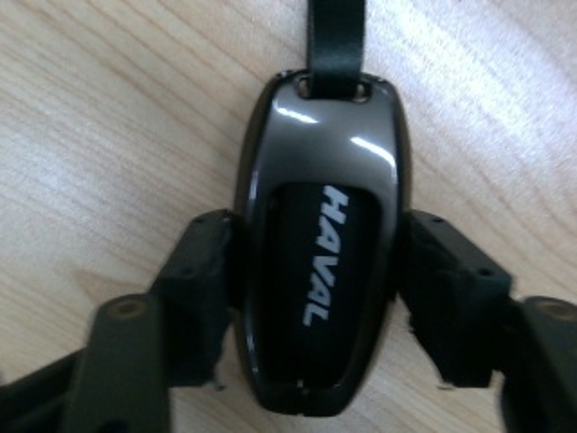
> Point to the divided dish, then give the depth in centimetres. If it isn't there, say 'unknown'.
unknown
> Say the depth of the spot at pixel x=532, y=341. Report lengths in centimetres.
Approximately 6.1 cm
> how far away is the spot at pixel x=300, y=138 from the camera in this shot
Report lengths in centimetres.
Approximately 7.4 cm
> please estimate depth for the glossy dark key fob
Report lengths in centimetres. If it isn't there, say 'unknown'.
Approximately 8.0 cm
